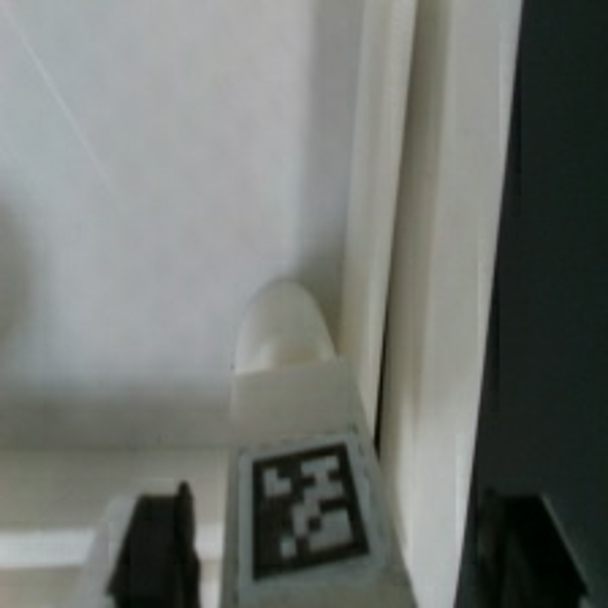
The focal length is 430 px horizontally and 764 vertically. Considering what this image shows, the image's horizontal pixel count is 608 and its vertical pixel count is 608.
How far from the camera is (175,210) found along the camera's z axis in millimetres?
134

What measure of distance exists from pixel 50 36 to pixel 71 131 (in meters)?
0.015

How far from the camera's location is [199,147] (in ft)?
0.434

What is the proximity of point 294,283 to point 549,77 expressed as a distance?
0.321ft

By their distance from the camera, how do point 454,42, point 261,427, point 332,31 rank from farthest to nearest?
point 332,31, point 454,42, point 261,427

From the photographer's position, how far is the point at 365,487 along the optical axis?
0.080 metres

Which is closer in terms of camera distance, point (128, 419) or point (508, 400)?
point (128, 419)

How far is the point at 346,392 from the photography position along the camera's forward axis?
0.098m

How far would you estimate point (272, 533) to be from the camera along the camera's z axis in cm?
7.5

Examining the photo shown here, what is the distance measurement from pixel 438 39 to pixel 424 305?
0.042 meters

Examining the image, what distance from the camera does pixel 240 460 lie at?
86mm

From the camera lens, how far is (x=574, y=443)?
181 millimetres

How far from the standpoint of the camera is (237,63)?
130 millimetres

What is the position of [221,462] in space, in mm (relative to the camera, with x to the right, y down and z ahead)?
(-29, 31, 143)

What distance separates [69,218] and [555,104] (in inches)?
6.40

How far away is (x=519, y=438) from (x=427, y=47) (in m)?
0.105

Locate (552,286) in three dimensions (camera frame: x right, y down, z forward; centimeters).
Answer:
(9.4, -0.3, 16.5)

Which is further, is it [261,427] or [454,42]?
[454,42]

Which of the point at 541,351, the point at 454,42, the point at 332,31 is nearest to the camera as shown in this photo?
the point at 454,42

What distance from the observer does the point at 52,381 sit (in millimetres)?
136

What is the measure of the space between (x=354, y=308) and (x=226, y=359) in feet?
0.145

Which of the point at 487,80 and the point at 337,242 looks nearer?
the point at 487,80

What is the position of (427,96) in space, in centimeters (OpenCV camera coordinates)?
(3.3, -3.2, 11.9)
